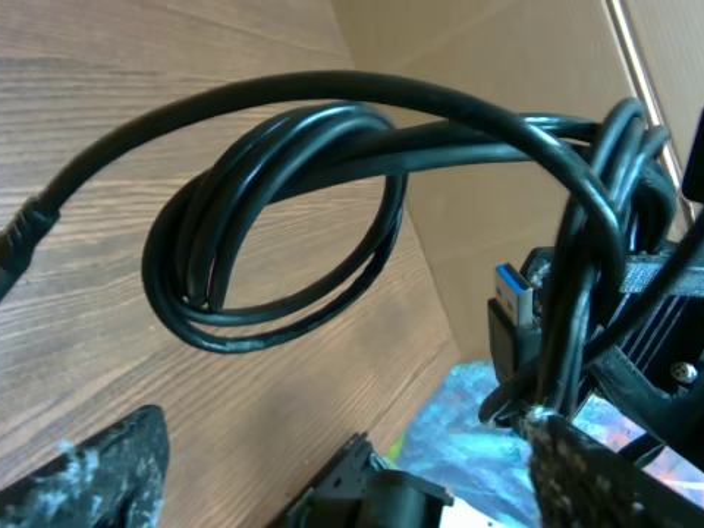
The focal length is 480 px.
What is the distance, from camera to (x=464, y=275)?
0.923 m

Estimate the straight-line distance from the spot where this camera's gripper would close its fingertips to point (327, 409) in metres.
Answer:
0.524

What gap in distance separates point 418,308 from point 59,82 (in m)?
0.637

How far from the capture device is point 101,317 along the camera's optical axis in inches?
15.74

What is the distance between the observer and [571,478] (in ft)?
0.256

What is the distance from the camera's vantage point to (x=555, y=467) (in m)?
0.084

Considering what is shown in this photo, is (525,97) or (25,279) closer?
(25,279)

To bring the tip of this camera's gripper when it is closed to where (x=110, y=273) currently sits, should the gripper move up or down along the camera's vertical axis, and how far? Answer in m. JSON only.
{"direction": "up", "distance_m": 0.025}

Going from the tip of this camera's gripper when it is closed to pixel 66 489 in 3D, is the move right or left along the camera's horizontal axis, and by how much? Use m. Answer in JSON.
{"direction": "left", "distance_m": 0.038}

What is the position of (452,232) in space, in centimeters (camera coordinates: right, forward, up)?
(19.4, 91.6, 6.0)

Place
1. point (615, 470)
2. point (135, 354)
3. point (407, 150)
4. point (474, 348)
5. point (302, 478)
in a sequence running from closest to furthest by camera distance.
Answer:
point (615, 470) → point (407, 150) → point (135, 354) → point (302, 478) → point (474, 348)

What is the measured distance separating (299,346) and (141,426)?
1.667 ft

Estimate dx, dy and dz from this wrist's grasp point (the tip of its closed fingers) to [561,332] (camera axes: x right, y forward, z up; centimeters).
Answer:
(4.7, 1.0, 1.9)

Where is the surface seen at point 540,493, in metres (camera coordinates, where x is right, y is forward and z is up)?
(0.036, 0.091, -0.044)

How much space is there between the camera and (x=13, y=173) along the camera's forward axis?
37.4 centimetres

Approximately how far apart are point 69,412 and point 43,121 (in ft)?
0.802

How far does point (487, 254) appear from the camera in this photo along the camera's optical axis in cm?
89.1

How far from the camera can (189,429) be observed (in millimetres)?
437

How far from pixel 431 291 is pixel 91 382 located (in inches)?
26.31

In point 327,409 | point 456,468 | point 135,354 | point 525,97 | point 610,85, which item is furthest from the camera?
point 456,468

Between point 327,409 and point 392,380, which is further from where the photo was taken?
point 392,380

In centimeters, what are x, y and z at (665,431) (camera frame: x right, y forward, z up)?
(10.8, 16.1, -5.8)

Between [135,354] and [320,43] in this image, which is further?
[320,43]

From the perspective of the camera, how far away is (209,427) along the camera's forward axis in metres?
0.454

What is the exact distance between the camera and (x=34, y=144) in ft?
1.291

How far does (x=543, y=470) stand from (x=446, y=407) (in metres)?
0.977

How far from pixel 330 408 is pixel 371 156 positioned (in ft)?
1.760
